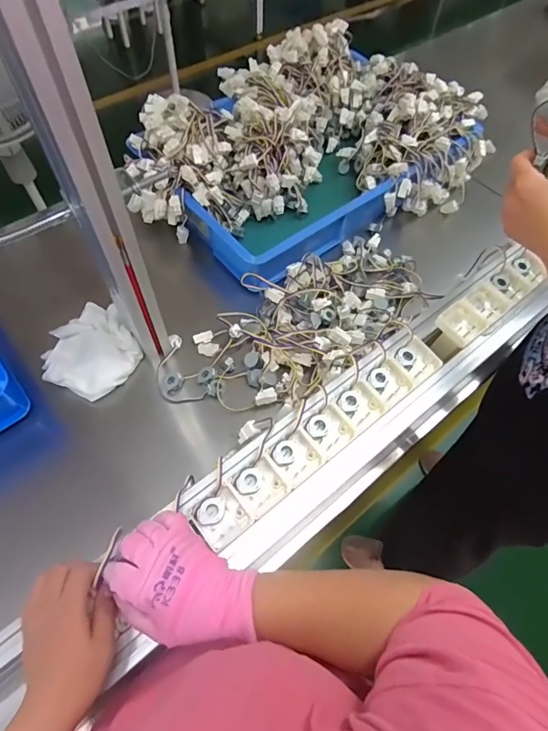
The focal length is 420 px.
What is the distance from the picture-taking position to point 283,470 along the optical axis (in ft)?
1.55

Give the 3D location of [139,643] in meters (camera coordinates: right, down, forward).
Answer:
(-0.126, 0.261, 0.398)

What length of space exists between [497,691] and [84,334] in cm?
66.5

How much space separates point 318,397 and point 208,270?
435 millimetres

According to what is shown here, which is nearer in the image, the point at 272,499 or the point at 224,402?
the point at 272,499

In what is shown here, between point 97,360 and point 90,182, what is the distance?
32.2 cm

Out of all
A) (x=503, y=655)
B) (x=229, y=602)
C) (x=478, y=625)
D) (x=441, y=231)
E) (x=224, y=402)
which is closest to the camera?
(x=503, y=655)

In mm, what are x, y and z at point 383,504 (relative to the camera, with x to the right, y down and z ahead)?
(343, 436, 1333)

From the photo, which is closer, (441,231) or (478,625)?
(478,625)

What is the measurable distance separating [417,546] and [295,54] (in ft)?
3.53

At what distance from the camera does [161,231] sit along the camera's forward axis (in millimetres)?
857

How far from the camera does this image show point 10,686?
0.38 meters

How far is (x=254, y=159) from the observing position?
29.51 inches

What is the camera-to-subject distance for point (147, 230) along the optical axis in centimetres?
85.2

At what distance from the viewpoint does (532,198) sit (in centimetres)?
44.8

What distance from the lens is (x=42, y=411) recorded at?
668mm

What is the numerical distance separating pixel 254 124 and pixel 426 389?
24.42 inches

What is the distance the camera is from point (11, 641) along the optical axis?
1.284 ft

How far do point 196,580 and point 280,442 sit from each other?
16.8 centimetres

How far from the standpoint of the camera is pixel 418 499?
94.0cm

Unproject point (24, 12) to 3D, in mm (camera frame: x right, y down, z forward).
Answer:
(-166, -235, 282)

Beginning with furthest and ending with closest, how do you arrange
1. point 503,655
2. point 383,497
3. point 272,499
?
point 383,497 > point 272,499 > point 503,655

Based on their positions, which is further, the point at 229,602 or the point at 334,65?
the point at 334,65
